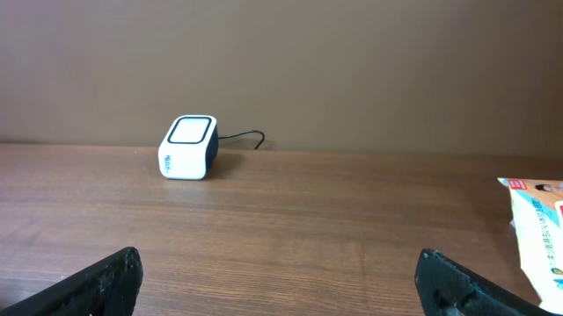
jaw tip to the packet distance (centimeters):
42.5
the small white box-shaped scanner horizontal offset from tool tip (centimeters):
left 16.3
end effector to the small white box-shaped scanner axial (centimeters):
39.5
